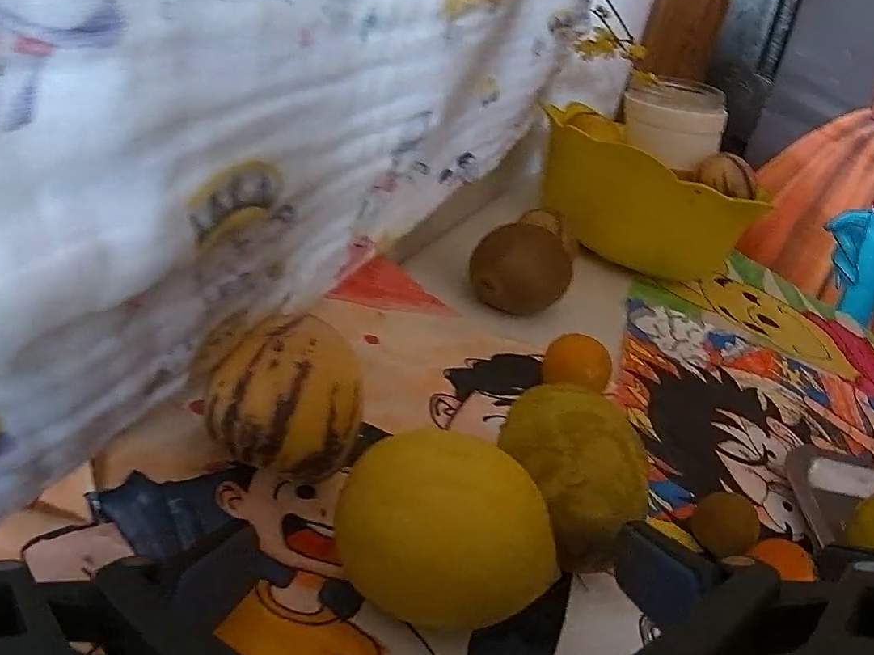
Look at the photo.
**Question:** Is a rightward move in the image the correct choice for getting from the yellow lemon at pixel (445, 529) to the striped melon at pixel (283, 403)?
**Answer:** no

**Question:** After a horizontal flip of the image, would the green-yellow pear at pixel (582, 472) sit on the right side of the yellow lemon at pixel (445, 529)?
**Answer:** no

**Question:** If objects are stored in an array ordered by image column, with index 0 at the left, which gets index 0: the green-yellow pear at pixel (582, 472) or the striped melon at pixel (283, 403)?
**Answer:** the striped melon

